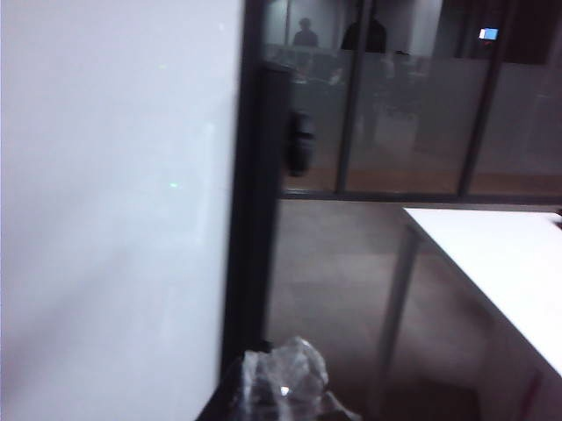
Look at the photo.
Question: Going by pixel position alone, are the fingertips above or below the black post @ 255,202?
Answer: below

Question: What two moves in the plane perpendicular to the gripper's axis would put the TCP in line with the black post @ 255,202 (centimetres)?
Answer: left: 1.8 centimetres and down: 6.7 centimetres

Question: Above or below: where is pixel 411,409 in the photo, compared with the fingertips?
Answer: below

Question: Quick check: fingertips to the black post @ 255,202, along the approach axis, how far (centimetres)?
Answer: 19.0 centimetres

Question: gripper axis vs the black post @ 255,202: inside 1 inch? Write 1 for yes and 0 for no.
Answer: 0

